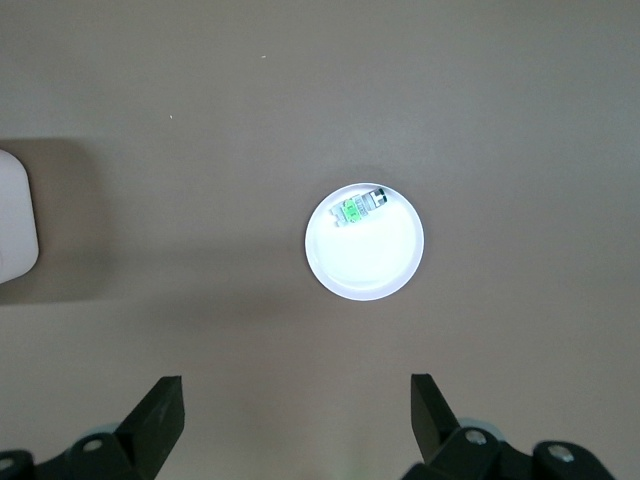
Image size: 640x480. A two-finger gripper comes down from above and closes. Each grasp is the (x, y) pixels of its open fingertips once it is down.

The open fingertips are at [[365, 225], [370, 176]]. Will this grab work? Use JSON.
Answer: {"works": true}

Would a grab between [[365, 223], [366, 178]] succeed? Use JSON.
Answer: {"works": true}

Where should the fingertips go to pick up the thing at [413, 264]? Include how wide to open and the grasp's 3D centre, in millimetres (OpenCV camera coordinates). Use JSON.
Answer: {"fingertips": [[316, 284], [333, 269]], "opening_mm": 37, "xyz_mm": [4, 57, 620]}

